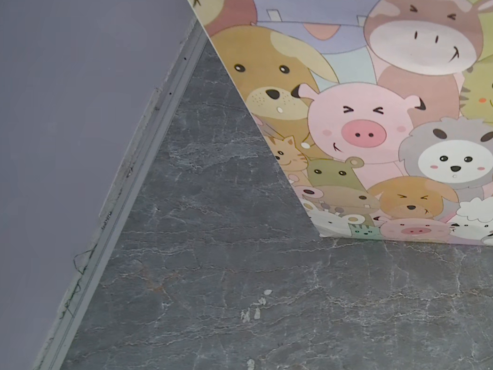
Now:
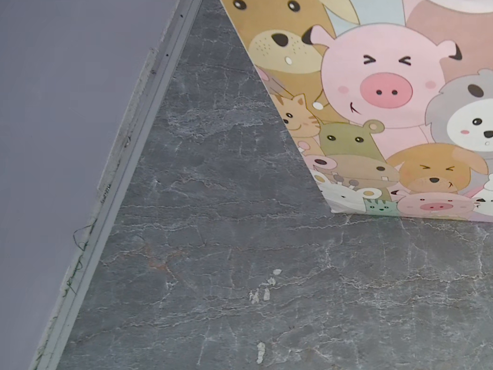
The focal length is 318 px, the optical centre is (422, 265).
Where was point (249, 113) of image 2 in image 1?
[245, 146]
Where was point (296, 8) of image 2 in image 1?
[286, 71]
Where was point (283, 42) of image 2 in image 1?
[275, 96]
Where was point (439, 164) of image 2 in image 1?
[414, 194]
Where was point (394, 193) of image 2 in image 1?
[377, 219]
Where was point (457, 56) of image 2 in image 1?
[421, 107]
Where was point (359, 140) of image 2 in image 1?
[342, 173]
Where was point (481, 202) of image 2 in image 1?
[455, 226]
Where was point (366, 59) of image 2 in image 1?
[345, 109]
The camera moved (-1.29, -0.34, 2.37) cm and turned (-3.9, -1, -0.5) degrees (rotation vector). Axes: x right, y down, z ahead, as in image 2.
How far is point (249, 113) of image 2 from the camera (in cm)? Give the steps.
Match in image 1: (245, 146)
Lens distortion: small, but non-square pixels can throw off triangulation
Depth by eye ≈ 33.9 cm
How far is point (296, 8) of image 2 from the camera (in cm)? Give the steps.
Match in image 1: (286, 71)
Lens distortion: small, but non-square pixels can throw off triangulation
Depth by eye ≈ 13.0 cm
